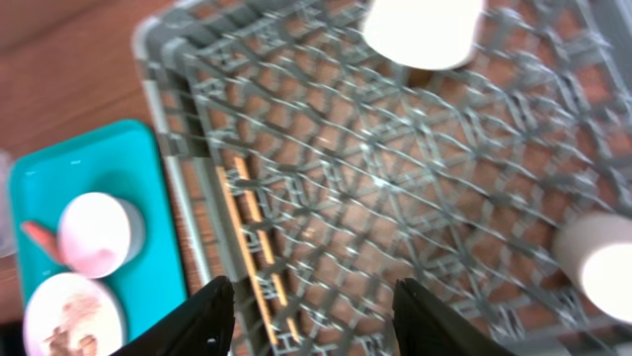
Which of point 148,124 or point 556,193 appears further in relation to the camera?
point 148,124

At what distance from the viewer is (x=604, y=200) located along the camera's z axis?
0.33 meters

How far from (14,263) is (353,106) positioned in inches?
25.23

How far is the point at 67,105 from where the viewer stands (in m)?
0.54

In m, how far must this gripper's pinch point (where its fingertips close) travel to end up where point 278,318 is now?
0.28

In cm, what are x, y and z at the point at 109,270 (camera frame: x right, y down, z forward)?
(-30.2, 13.9, 47.0)

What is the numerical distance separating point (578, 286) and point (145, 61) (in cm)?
48.6

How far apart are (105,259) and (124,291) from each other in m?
0.06

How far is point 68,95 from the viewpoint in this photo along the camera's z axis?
0.54 m

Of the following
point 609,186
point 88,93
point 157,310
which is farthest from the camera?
point 88,93

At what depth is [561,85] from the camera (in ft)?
1.12

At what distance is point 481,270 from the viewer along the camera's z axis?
1.173 feet

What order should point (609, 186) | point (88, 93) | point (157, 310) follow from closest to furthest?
point (609, 186) < point (157, 310) < point (88, 93)

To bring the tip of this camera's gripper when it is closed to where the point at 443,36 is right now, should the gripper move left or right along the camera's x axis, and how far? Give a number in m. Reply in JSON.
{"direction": "right", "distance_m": 0.118}

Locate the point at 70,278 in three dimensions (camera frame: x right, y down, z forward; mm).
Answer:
(-387, 162, 506)

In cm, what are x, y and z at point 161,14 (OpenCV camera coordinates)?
(-17.6, -18.8, 36.9)

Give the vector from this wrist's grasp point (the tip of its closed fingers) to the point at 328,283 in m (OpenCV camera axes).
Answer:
(0.019, 0.100, 0.312)

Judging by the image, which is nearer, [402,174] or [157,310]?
[402,174]

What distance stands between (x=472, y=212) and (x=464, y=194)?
2.2 centimetres

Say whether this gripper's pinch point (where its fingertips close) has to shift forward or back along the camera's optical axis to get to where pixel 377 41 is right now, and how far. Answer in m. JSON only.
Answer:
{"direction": "forward", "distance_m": 0.216}

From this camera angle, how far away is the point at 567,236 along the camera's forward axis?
296mm

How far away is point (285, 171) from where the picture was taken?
0.42 metres

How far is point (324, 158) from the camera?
40.5 cm

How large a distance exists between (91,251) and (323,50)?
1.472 ft

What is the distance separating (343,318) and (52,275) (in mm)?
489

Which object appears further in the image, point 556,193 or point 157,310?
point 157,310

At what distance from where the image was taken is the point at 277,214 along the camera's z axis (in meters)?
0.42
